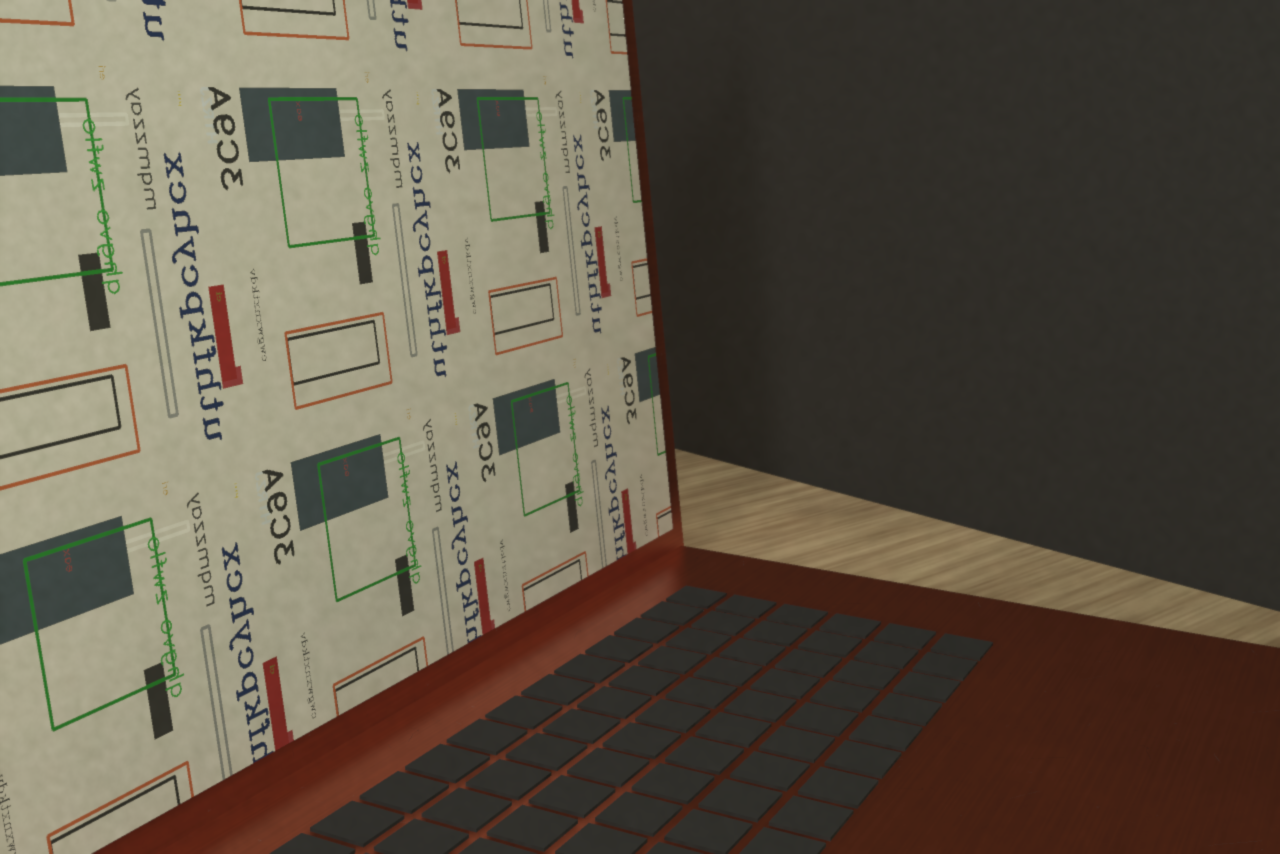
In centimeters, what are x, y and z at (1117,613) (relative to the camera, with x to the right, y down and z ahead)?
(17.6, 6.9, 55.6)

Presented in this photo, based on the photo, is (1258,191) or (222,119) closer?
(222,119)

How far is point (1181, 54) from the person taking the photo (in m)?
0.56

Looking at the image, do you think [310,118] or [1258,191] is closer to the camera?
[310,118]

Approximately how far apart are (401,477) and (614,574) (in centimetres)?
13.1

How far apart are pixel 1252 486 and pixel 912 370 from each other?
16.1 centimetres

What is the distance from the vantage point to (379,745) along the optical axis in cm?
40.8

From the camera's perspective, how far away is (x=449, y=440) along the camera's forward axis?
0.45 meters

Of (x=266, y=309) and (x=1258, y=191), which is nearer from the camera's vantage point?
(x=266, y=309)

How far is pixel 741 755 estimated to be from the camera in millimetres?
406

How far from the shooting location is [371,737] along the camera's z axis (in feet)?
1.35

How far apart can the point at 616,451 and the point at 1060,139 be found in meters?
0.22

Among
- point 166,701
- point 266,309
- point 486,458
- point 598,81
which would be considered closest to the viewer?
point 166,701

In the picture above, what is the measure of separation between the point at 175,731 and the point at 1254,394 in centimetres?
40.2

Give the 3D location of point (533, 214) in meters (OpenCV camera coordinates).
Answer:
(-0.035, -0.070, 0.495)

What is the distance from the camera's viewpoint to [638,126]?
0.56 metres

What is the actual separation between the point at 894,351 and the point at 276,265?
0.36 m

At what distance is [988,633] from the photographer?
499mm

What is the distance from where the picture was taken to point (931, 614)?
517 millimetres

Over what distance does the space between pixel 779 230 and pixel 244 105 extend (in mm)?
381

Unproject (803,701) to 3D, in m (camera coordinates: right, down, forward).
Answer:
(0.048, 0.081, 0.442)

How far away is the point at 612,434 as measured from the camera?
540mm

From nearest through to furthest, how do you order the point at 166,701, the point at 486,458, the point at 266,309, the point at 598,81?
1. the point at 166,701
2. the point at 266,309
3. the point at 486,458
4. the point at 598,81
